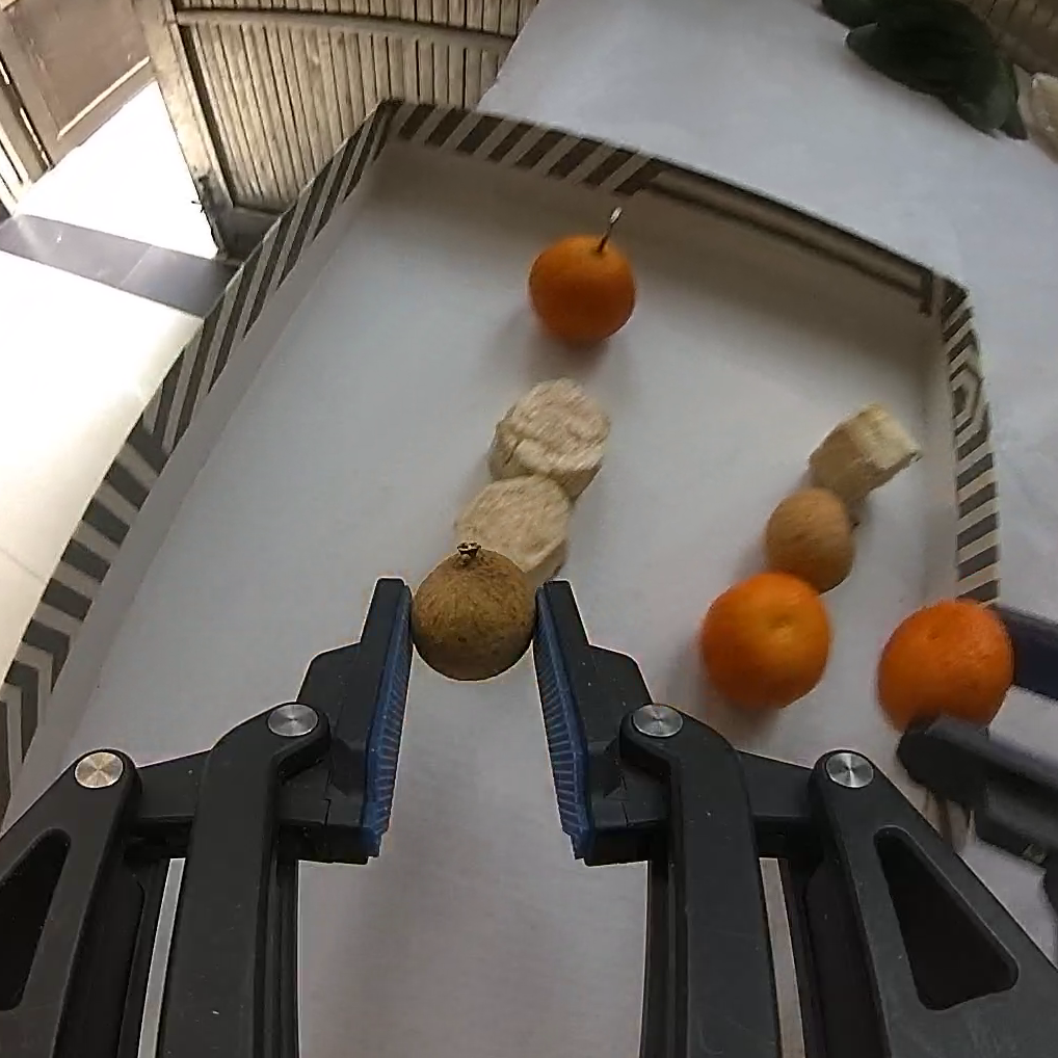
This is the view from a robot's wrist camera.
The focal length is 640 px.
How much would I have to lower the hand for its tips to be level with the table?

The tips are 1.1 inches up.

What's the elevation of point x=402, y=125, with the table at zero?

It's 0.9 inches up.

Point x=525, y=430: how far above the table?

Its height is 0.7 inches.

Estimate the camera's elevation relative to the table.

It's 6.3 inches up.

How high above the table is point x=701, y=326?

Its height is 0.0 inches.

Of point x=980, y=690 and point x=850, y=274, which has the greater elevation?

It's point x=980, y=690.

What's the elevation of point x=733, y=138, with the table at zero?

It's 0.0 inches up.

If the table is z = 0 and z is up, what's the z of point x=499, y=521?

It's 0.7 inches up.

